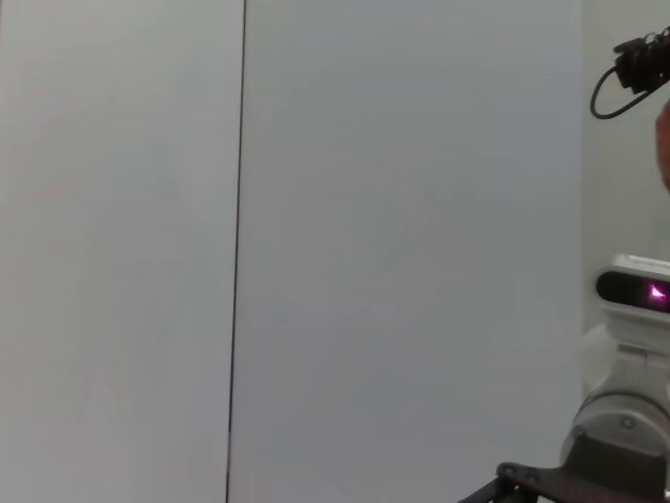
* **the spot at (100,492) z distance from camera:** 62.7 cm.
* **the spot at (437,115) → the spot at (40,91) length:** 41.4 cm.
* **the spot at (329,351) z-depth:** 82.1 cm.
* **viewer distance to the spot at (116,174):** 64.4 cm.
* **camera distance difference the spot at (437,115) vs the spot at (40,91):** 26.6 cm.
* **camera depth of the spot at (563,114):** 80.3 cm.
